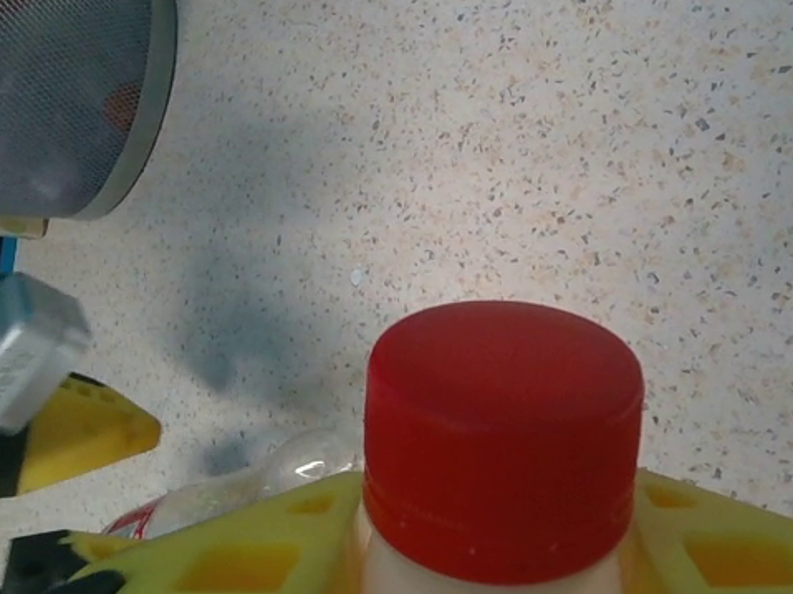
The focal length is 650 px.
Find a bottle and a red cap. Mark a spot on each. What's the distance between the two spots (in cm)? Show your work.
Bottle: pixel (315, 454), depth ≈ 30.2 cm
Red cap: pixel (502, 404), depth ≈ 6.7 cm
Difference across the image ≈ 10.9 cm
Depth difference = 30.2 - 6.7 = 23.5 cm
Total distance = sqrt(difference across the image^2 + depth difference^2) = sqrt(10.9^2 + 23.5^2) = 25.9 cm
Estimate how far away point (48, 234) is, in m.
0.536
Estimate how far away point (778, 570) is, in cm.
6.8
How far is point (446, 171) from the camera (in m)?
0.274
